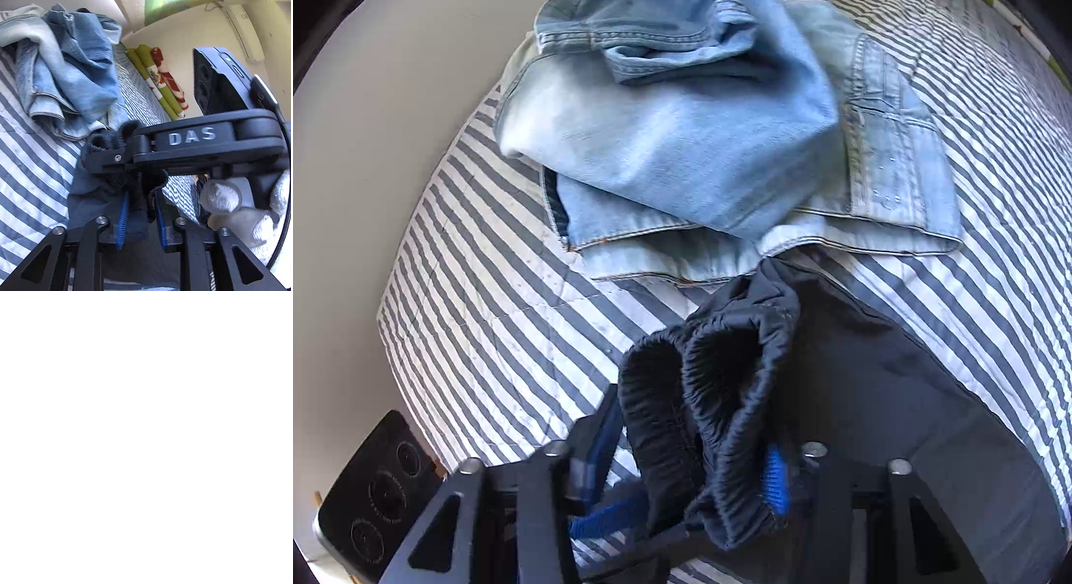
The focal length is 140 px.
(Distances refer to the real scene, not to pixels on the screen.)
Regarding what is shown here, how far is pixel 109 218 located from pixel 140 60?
1.563 m

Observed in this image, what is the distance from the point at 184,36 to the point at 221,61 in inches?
81.86

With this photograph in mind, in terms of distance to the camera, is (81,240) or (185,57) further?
(185,57)

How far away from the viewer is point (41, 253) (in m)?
0.042

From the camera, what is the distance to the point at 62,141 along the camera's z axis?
147 mm

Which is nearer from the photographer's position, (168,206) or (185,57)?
(168,206)

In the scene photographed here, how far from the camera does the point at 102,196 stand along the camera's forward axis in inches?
5.14

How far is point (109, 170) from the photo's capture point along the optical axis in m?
0.094

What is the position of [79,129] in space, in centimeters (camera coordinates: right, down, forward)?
(-8.7, -2.2, 17.4)

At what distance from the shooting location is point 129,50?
51.49 inches

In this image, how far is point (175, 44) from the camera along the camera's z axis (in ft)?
5.160

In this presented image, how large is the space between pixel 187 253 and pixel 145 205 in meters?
0.070

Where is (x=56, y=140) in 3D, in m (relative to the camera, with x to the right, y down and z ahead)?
(-0.101, -0.006, 0.140)

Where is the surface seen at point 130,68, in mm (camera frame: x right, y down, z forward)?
(-109, -579, 953)

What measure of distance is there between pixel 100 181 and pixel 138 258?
0.134 metres

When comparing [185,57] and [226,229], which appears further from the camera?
[185,57]

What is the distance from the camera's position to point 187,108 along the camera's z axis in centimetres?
163.4

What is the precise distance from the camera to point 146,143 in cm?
7.6

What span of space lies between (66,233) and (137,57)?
1594 millimetres

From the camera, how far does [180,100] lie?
155.5cm

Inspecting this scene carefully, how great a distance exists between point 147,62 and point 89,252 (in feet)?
5.157

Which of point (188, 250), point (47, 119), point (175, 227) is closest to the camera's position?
point (188, 250)

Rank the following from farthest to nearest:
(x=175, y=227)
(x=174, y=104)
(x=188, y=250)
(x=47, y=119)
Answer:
(x=174, y=104) → (x=47, y=119) → (x=175, y=227) → (x=188, y=250)
